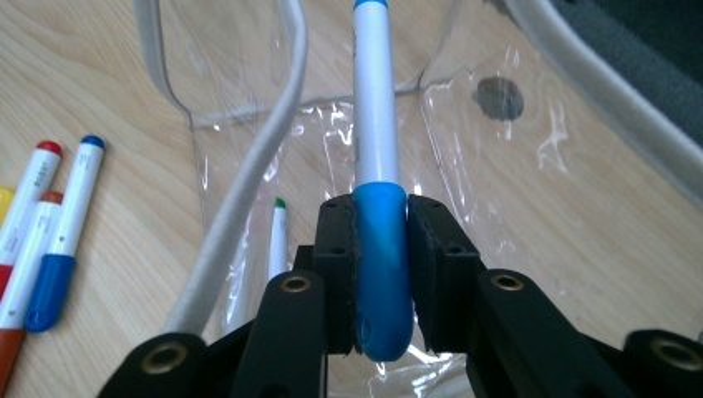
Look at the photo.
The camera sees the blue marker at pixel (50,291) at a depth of 0.223 meters.
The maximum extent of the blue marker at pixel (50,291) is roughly 0.132 meters.
